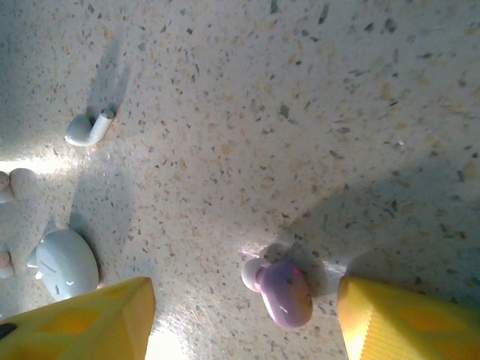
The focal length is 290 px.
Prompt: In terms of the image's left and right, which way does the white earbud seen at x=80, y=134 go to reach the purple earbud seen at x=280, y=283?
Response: Right.

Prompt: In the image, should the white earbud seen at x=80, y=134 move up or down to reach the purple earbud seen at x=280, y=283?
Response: Down.

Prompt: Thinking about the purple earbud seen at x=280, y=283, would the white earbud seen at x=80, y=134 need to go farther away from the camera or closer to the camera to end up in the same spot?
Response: Closer.

